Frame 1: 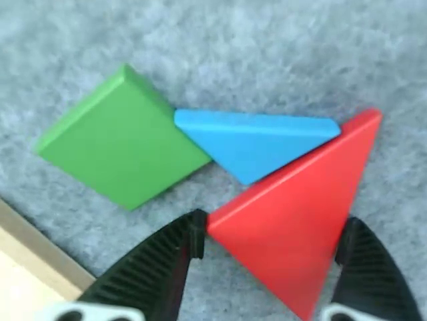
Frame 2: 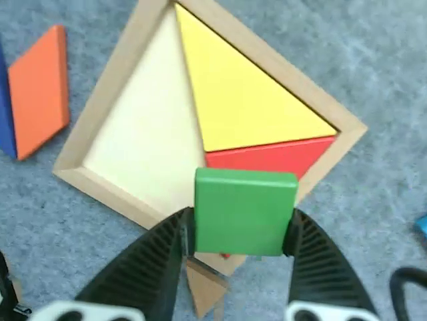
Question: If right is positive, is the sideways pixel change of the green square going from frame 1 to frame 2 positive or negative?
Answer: positive

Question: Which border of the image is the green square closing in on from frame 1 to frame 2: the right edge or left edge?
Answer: right edge

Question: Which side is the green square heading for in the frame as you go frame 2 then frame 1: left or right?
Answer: left

